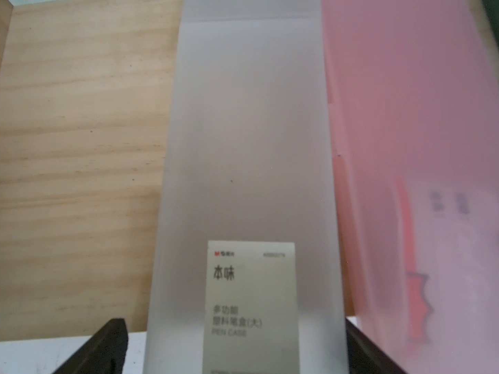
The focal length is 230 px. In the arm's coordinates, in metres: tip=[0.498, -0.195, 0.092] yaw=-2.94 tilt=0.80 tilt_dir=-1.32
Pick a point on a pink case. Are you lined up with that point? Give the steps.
Pink case: pixel (449, 236)
Spot straight below the gripper: (227, 330)
Offset right in the image ≈ 0.089 m
Offset up in the image ≈ 0.033 m
Image right, in the arm's axes = (cos(yaw), sin(yaw)) = (cos(-2.94), sin(-2.94)) = (-0.980, -0.200)
Image up, in the arm's axes = (-sin(yaw), cos(yaw)) = (0.200, -0.980)
Move = offset right * image right + offset up * image up = 0.089 * (-0.980, -0.200) + 0.033 * (0.200, -0.980) = (-0.081, -0.050) m
Target = tip + move = (0.498, -0.195) + (-0.081, -0.050) = (0.417, -0.245) m
Distance to move = sqrt((-0.081)^2 + (-0.050)^2) = 0.095 m
Lined up (within 0.02 m)? 0.095 >= 0.02, so no
